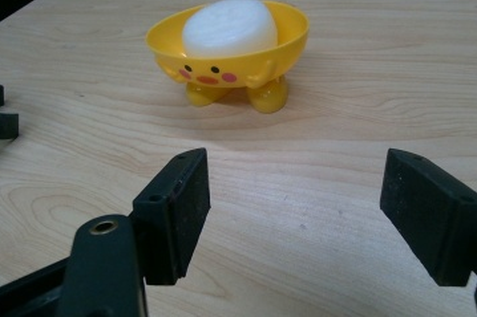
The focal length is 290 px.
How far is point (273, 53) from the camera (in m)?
0.177
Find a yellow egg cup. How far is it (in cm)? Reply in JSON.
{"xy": [254, 70], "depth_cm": 18.6}
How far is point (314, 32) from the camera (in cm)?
28.1
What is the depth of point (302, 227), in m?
0.163
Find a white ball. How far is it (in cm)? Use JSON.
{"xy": [230, 29], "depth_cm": 18.7}
